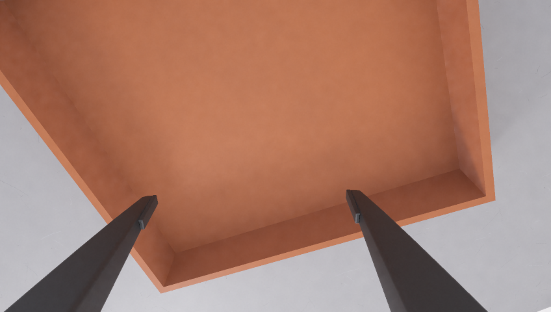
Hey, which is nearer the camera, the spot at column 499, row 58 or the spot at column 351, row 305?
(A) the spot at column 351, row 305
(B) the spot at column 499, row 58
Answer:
(B) the spot at column 499, row 58
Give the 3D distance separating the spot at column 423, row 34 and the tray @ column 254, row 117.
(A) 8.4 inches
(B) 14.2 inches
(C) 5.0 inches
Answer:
(C) 5.0 inches
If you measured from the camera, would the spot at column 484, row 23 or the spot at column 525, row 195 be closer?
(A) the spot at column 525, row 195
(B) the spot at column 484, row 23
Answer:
(B) the spot at column 484, row 23
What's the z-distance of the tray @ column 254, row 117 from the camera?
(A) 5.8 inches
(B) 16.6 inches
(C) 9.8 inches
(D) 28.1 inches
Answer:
(C) 9.8 inches
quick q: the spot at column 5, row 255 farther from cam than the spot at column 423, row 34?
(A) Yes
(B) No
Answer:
(A) Yes
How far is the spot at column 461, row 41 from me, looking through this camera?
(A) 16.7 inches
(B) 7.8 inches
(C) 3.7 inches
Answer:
(B) 7.8 inches
